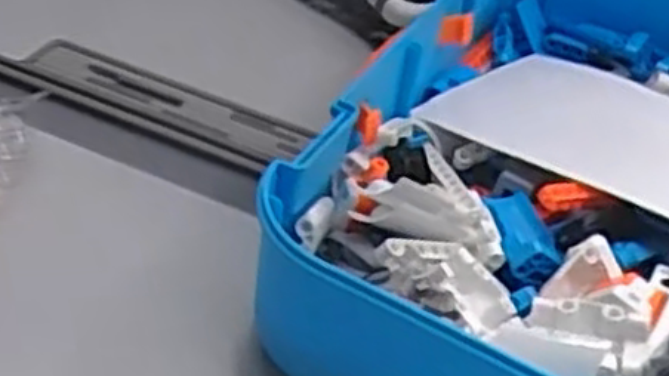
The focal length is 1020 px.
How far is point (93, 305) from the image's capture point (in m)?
0.52

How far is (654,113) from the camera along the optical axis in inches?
26.02

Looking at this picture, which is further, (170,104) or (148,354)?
(170,104)

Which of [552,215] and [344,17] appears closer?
[552,215]

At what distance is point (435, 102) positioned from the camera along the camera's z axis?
25.14 inches

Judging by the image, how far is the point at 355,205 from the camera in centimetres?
52.0

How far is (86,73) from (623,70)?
0.36 meters

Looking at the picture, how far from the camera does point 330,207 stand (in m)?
0.54

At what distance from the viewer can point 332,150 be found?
50.9 cm

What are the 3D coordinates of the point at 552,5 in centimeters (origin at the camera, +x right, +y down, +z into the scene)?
(14.9, -12.6, 71.4)

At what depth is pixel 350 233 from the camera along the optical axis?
0.52m

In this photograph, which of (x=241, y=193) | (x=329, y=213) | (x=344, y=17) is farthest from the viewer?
(x=344, y=17)

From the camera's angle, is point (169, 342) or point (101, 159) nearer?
point (169, 342)

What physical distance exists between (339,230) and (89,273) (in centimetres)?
13.5

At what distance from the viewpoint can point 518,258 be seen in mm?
526

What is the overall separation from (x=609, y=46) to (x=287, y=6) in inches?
9.47

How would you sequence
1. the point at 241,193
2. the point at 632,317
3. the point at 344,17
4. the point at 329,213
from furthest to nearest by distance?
1. the point at 344,17
2. the point at 241,193
3. the point at 329,213
4. the point at 632,317

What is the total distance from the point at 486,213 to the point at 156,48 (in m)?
0.40

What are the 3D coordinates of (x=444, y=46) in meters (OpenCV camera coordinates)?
(0.070, -0.090, 0.655)

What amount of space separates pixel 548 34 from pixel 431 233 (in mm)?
269

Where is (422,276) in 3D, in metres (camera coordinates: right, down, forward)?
(0.038, 0.038, 0.452)

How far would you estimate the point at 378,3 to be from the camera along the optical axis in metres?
0.72

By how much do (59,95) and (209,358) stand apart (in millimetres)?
224
